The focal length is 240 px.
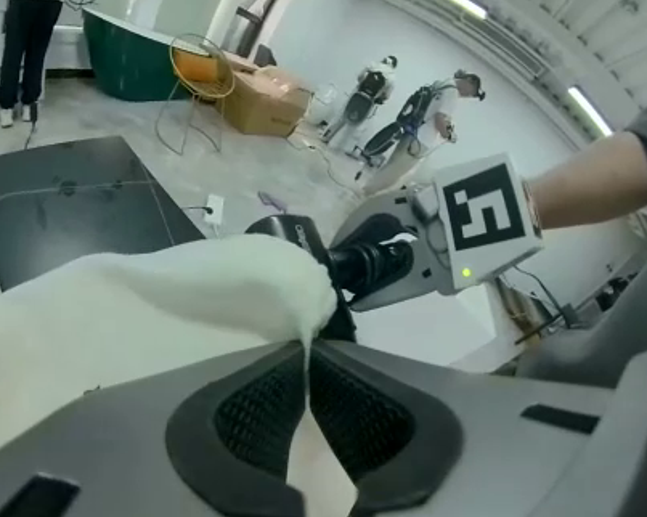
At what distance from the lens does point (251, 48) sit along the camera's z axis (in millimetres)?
2643

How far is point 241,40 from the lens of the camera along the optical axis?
2596 millimetres

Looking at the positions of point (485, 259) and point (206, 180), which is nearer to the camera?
point (485, 259)

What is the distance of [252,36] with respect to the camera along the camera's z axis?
2.535 meters

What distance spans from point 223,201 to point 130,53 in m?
1.428

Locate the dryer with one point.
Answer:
(289, 238)

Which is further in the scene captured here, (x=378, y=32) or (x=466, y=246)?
(x=378, y=32)

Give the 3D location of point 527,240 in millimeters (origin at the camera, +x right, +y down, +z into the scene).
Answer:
(130, -8, 131)

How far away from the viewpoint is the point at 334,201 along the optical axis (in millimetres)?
2250

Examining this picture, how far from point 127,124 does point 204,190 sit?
86.9 cm

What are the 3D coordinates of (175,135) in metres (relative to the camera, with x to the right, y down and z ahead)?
(-1.138, -0.928, 1.510)

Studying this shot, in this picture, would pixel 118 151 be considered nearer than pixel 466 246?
No

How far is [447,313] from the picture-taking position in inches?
44.62

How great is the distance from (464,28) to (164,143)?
4139 millimetres

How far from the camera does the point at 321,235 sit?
5.853ft

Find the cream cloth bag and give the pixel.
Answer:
(108, 341)

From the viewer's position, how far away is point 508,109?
8.979 ft

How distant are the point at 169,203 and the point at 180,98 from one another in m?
2.526

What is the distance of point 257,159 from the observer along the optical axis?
195.3 cm
